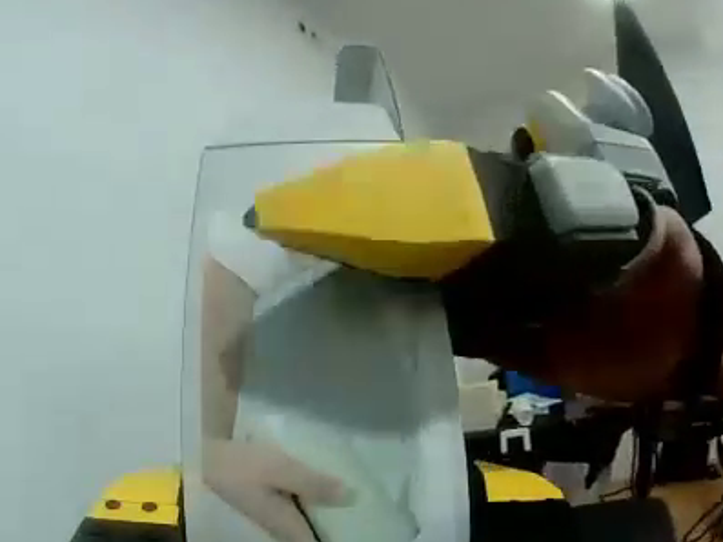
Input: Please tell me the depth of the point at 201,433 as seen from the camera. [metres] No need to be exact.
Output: Roughly 0.08 metres.
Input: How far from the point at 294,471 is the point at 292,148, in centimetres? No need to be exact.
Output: It's about 9 centimetres.
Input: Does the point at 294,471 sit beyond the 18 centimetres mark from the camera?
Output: no
